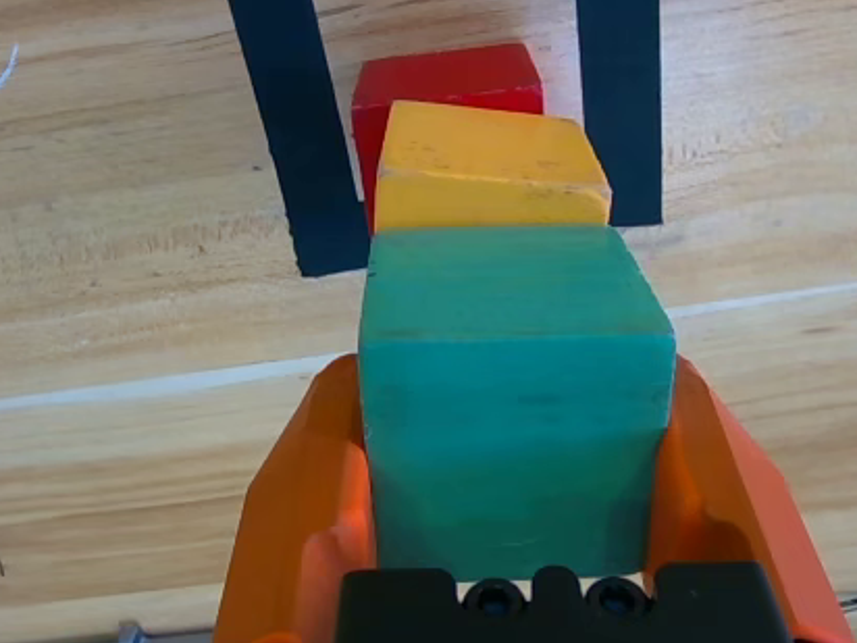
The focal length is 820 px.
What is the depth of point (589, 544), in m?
0.122
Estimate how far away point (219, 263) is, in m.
0.231
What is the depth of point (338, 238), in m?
0.227
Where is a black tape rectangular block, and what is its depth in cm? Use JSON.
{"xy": [618, 15], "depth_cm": 19.7}
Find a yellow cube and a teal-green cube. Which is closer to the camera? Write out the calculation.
Yellow cube: pixel (491, 171), depth ≈ 13.5 cm
Teal-green cube: pixel (514, 413), depth ≈ 11.1 cm
Compare the depths: 11.1 < 13.5
Answer: teal-green cube
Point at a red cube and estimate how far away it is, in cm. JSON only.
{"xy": [448, 78], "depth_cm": 18.1}
